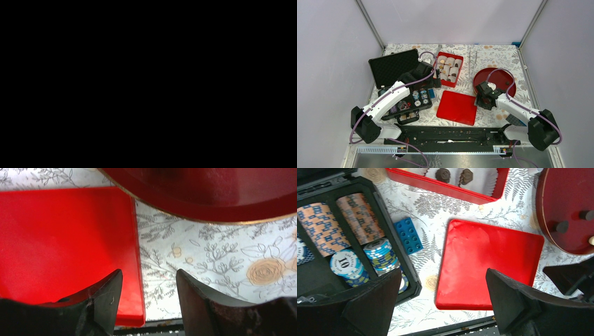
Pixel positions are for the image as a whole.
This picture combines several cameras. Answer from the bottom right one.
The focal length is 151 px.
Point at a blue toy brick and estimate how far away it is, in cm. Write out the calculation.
Position in the image: (408, 235)
Edge pixels: (401, 219), (415, 252)
Span in the image = sqrt((415 - 401)^2 + (252 - 219)^2) = 36 px
Physical span: about 6.3 cm
Depth = focal length * physical span / span in the image = 151 * 6.3 / 36 = 26.4 cm
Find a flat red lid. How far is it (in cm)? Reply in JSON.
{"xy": [493, 263], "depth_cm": 35.6}
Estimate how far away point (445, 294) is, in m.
0.342
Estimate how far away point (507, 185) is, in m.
0.326
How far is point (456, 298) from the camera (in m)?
0.350
